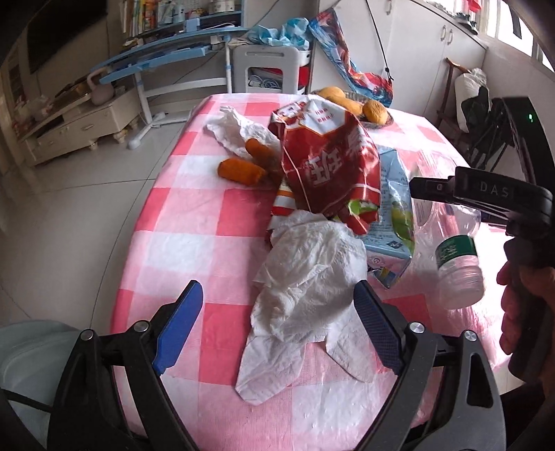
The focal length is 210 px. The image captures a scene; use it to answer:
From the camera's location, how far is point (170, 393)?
8.7cm

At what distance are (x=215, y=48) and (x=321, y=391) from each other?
3.568 feet

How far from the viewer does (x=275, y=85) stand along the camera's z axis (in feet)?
3.101

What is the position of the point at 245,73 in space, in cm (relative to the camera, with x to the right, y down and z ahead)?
(-15.9, -79.8, 90.6)

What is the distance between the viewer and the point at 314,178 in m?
0.145

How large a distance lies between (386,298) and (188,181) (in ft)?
0.671

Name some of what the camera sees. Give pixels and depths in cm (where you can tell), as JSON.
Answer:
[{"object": "crumpled white tissue", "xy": [305, 277], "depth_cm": 10.7}, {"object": "red snack bag", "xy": [322, 156], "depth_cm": 14.6}, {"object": "pale round container", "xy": [31, 364]}, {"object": "blue drink carton", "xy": [395, 207], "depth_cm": 13.4}, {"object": "pink checked tablecloth", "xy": [194, 222], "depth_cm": 16.9}]

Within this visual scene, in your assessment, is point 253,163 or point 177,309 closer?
point 177,309

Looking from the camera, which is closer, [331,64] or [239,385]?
[239,385]

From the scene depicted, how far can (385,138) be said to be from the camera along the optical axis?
0.283m

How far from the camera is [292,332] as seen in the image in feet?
0.372

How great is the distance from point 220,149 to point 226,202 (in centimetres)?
8.8

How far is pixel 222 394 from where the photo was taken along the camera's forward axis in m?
0.093

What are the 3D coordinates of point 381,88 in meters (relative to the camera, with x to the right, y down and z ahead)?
(0.570, -0.744, 0.885)

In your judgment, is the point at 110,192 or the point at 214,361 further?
the point at 110,192

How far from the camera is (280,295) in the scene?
112 millimetres

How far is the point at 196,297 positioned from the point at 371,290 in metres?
0.089

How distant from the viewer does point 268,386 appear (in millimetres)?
99
